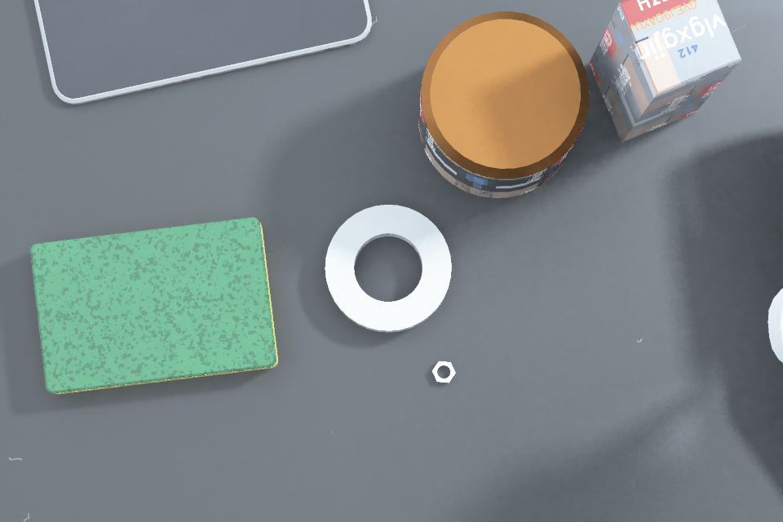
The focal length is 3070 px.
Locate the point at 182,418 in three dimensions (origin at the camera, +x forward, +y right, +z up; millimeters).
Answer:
(1446, -98, -74)

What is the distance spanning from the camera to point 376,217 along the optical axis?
4.701 feet

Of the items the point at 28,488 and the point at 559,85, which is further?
the point at 28,488

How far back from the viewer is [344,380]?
1.45 metres

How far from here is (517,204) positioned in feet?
4.76

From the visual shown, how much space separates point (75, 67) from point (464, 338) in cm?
22.3

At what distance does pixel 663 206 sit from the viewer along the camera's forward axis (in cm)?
145.2

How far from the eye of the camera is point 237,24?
4.755 ft

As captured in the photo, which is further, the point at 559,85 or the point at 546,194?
the point at 546,194

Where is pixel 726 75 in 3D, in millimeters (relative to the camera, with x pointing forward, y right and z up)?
(1310, 143, 79)

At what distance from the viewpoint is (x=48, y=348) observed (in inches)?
56.02

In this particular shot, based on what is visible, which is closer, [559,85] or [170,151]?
[559,85]

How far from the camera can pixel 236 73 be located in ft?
4.78

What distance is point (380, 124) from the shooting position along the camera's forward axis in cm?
145.5

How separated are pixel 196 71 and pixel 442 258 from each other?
5.77 inches

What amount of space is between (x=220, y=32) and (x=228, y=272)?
0.380 feet

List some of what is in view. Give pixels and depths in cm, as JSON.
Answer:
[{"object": "sponge", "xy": [153, 306], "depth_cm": 142.4}]

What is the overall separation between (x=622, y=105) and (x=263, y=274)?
184 millimetres
